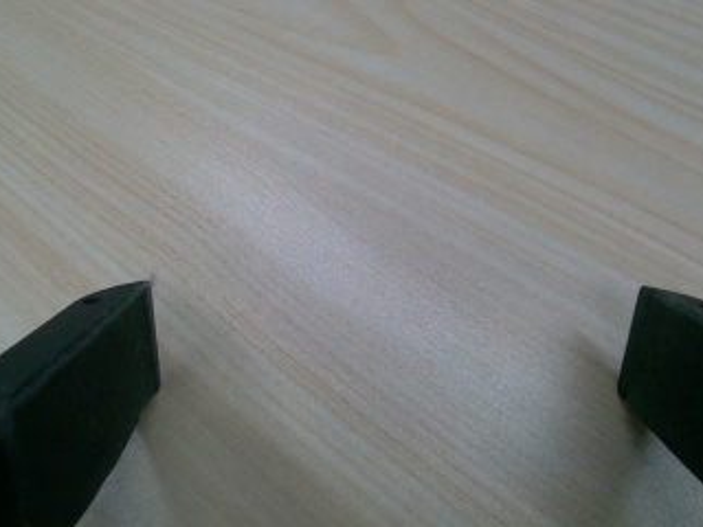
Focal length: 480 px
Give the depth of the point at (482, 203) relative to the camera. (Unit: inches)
About 4.6 inches.
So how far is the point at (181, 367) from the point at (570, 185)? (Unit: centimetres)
About 10.2 centimetres.
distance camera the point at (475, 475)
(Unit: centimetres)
About 9.0 centimetres.
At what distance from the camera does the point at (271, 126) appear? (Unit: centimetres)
About 12.8 centimetres.
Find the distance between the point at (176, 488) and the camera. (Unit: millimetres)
About 88 millimetres.
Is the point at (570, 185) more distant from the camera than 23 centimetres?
No.
